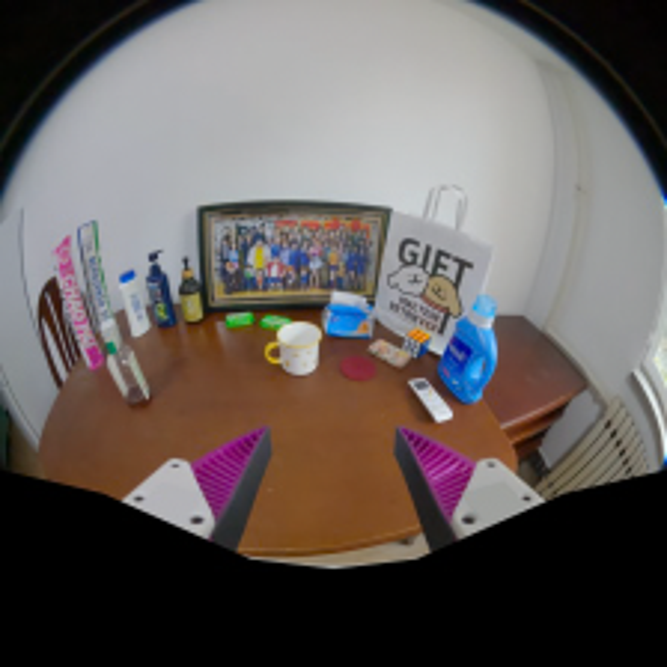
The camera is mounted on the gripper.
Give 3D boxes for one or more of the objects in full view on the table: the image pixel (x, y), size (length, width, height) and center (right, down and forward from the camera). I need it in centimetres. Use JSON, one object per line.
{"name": "white remote control", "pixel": [433, 403], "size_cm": [12.7, 4.8, 1.8], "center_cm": [21.2, 14.8, 54.0]}

